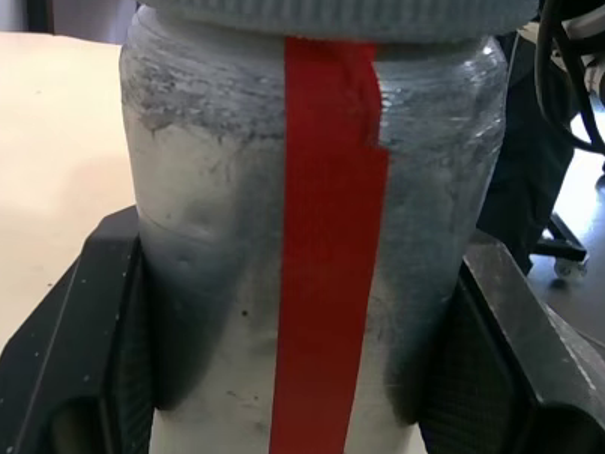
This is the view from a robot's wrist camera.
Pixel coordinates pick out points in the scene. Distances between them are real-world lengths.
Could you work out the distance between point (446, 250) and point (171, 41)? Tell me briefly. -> The 3D distance between point (446, 250) and point (171, 41) comes to 3.8 centimeters.
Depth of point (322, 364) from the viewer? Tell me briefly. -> In camera coordinates, point (322, 364) has a depth of 6.9 centimeters.
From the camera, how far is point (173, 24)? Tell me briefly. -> In camera coordinates, point (173, 24) has a depth of 5.9 centimeters.
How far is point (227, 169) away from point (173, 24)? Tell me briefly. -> The distance separating point (227, 169) and point (173, 24) is roughly 1.6 centimeters.
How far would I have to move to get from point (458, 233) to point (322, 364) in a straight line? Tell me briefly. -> The 3D distance between point (458, 233) and point (322, 364) comes to 2.1 centimeters.
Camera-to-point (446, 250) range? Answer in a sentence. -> From the look of it, point (446, 250) is 6.8 centimeters from the camera.
